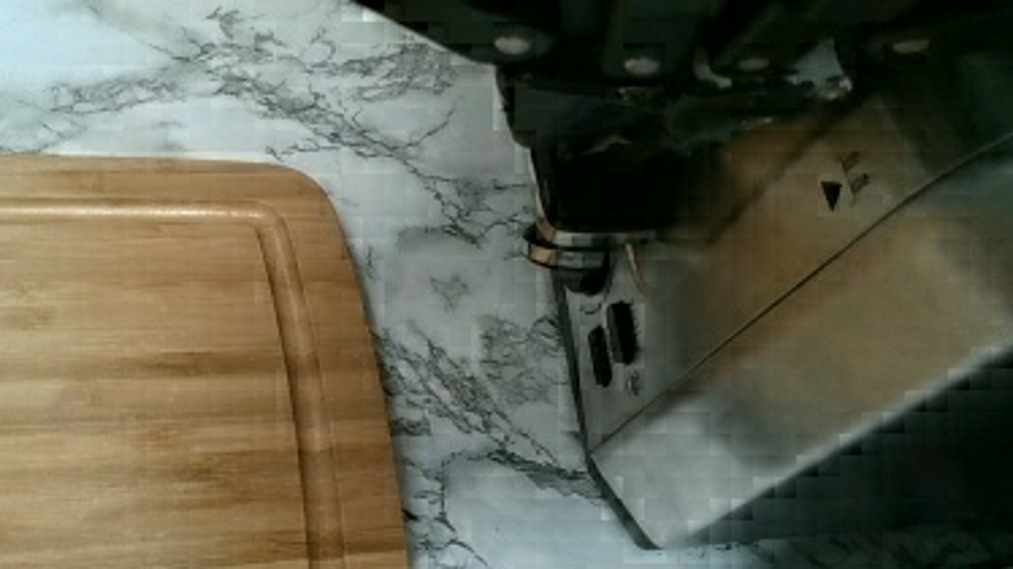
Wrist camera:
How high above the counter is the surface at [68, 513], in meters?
0.020
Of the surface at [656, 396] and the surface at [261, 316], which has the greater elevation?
surface at [656, 396]
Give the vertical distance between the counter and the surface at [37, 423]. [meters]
0.020
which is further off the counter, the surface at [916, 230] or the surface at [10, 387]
surface at [916, 230]
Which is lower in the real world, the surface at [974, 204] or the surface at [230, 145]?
surface at [230, 145]
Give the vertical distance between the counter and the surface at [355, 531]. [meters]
0.019
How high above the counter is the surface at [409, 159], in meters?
0.000
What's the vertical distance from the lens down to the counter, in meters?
0.246
